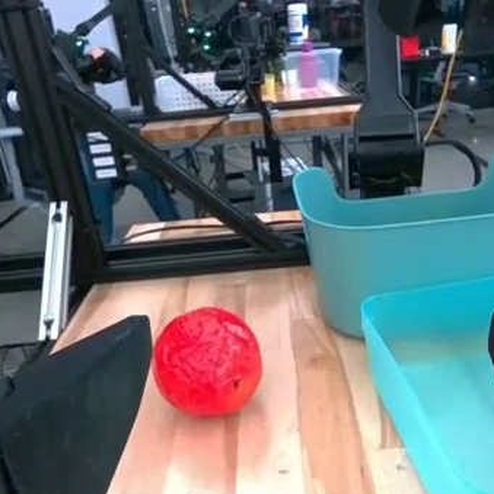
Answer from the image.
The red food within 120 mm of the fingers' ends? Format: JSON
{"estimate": false}
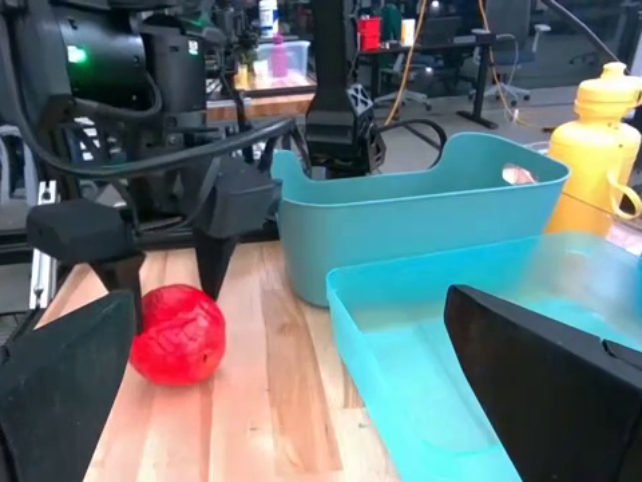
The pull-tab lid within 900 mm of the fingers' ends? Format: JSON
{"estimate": true}
